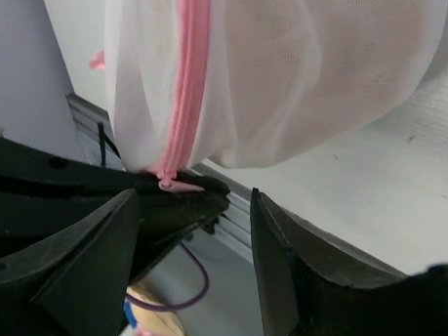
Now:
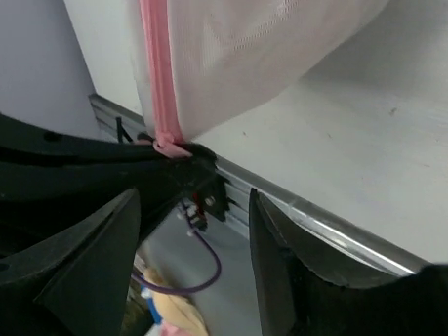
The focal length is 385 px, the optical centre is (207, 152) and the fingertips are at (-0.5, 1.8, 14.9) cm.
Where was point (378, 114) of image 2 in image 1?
[393, 141]
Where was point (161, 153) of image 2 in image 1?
[166, 191]
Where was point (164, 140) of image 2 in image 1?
[171, 179]
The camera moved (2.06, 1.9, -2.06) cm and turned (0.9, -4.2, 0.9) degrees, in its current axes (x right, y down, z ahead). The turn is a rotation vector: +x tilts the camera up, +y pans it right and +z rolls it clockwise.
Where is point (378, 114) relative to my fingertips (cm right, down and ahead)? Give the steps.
Same point in image 1: (393, 141)
Lens distortion: small
Corrected for the turn = (393, 141) rotated by (-0.9, 4.2, -0.9) degrees = (429, 143)
Shift in x = 429 - 378 = 51 px
Pixels from centre = 429 - 207 = 222 px
Depth = (focal length × move right - pixels from centre × move ahead) / shift = (385 × 2.06 - 222 × (-2.06)) / 51 = (793.1 - (-457.32)) / 51 = 1250.42 / 51 = 24.5 cm
Right of the camera = (x - centre x) × depth / focal length = (378 - 207) × 24.5 / 385 = 10.9 cm
Down from the camera = (y - centre y) × depth / focal length = (114 - 152) × 24.5 / 385 = -2.4 cm
Offset = (right, down, depth) - fingertips = (10.9, -2.4, 24.5) - (-0.5, 1.8, 14.9) = (11.4, -4.2, 9.6) cm
Would closing now pinch that exact spot? no
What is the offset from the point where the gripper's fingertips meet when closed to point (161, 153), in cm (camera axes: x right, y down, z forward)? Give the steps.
Same point in image 1: (166, 191)
Lens distortion: small
Corrected for the turn = (166, 191) rotated by (-0.9, 4.2, -0.9) degrees = (195, 197)
Shift in y = 197 - 153 = 44 px
Pixels from centre = 197 - 152 = 45 px
Depth = (focal length × move down - pixels from centre × move ahead) / shift = (385 × 1.9 - 45 × (-2.06)) / 44 = (731.5 - (-92.7)) / 44 = 824.2 / 44 = 18.7 cm
Right of the camera = (x - centre x) × depth / focal length = (161 - 207) × 18.7 / 385 = -2.2 cm
Down from the camera = (y - centre y) × depth / focal length = (153 - 152) × 18.7 / 385 = 0.0 cm
Offset = (right, down, depth) - fingertips = (-2.2, 0.0, 18.7) - (-0.5, 1.8, 14.9) = (-1.7, -1.8, 3.8) cm
Would closing now pinch that exact spot? no
